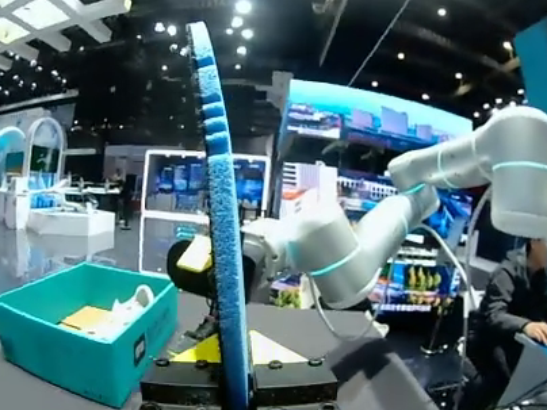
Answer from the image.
Seen from the camera, the point at (150, 49) lies at a depth of five hundred thirty-two centimetres.
Seen from the camera, the insole @ (224, 245) lies at a depth of seven centimetres.
Seen from the camera, the point at (306, 42) lies at a depth of four hundred ninety-four centimetres.
Seen from the camera, the point at (326, 18) lies at a depth of four hundred eighteen centimetres.
Seen from the camera, the point at (379, 43) lies at a depth of four hundred forty centimetres.
Seen from the camera, the point at (442, 317) lies at a depth of two hundred twenty-six centimetres.
Of the point at (171, 309) and the point at (301, 58), the camera is farther from the point at (301, 58).
The 3D distance between the point at (326, 18) and the insole @ (224, 245) comes to five hundred thirty-six centimetres.
